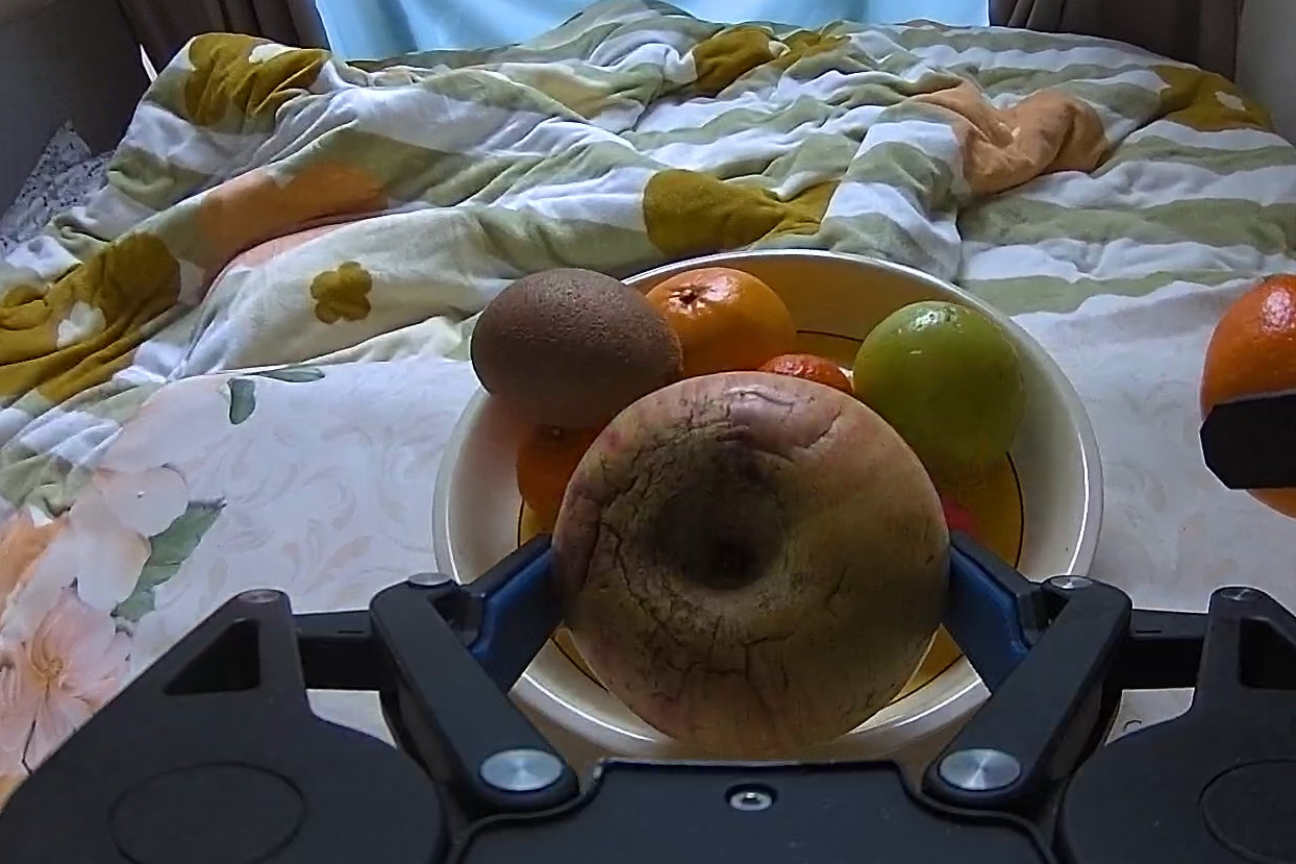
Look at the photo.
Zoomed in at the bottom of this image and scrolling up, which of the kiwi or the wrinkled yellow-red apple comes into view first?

the wrinkled yellow-red apple

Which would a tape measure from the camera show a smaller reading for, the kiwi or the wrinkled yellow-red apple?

the wrinkled yellow-red apple

